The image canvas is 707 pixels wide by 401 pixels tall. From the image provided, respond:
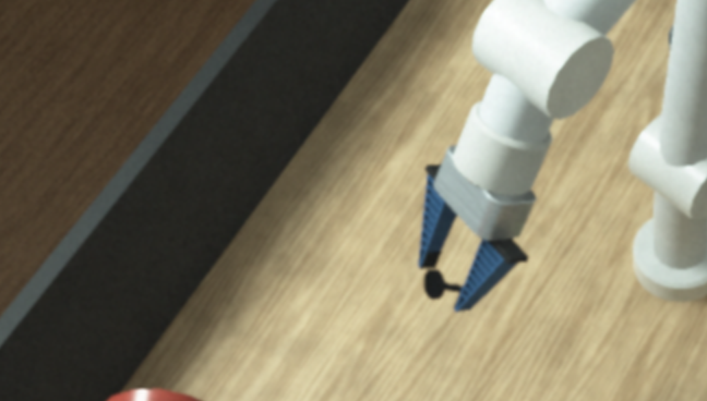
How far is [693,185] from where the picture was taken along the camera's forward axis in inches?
63.65

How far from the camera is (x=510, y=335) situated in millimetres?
1787

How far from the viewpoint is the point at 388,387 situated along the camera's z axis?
177.0 cm

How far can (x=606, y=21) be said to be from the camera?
1.314m
